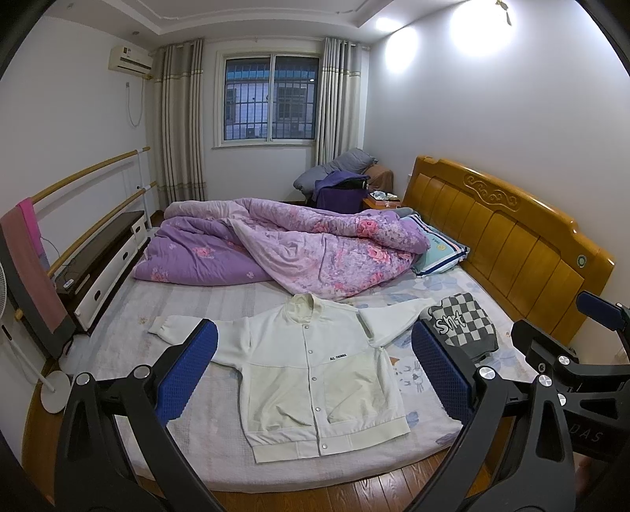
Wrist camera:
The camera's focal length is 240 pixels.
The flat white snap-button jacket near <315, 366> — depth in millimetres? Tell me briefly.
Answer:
782 mm from the camera.
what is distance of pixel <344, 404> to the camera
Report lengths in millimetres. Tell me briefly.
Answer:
It's roughly 653 mm from the lens.
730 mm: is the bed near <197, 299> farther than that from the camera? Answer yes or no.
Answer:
yes
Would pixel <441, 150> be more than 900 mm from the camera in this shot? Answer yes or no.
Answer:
yes
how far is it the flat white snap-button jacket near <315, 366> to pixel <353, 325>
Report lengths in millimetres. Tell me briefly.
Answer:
Roughly 261 mm.
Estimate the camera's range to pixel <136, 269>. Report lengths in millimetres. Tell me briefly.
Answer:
Somewhere near 1051 mm.
